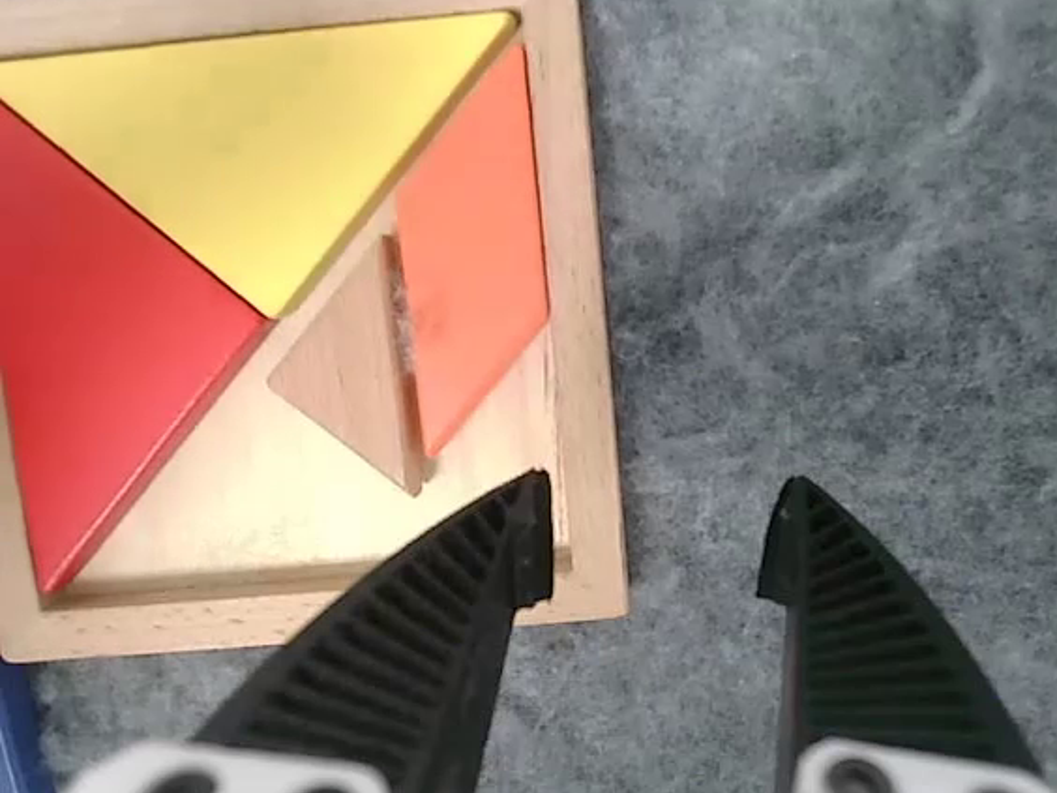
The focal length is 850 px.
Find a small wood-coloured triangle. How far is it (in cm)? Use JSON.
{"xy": [358, 375], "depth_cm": 16.4}
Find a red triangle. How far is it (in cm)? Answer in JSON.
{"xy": [104, 338], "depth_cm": 16.4}
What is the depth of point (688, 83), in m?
0.162
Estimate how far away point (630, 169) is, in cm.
16.4
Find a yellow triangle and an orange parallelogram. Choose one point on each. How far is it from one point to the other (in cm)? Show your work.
Yellow triangle: pixel (253, 124), depth ≈ 15.7 cm
Orange parallelogram: pixel (478, 261), depth ≈ 16.0 cm
Gap across the image ≈ 4.8 cm
Depth gap = 16.0 - 15.7 = 0.3 cm
Distance = √(gap across the image² + depth gap²) = √(4.8² + 0.3²) = 4.8 cm
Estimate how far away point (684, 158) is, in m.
0.163
